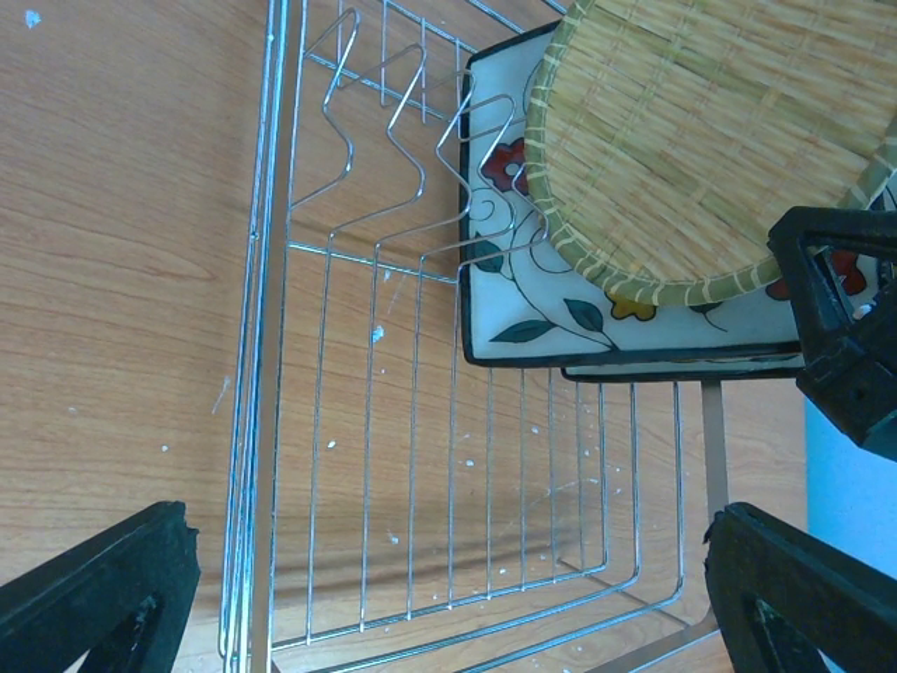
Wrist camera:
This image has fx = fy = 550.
If the image centre were the origin and the x-axis pointed left, would the tan woven plate near (687, 119)'s x value be negative or positive?
=> negative
For someone behind the camera facing the same way, is the tan woven plate near (687, 119) on their right-hand side?
=> yes
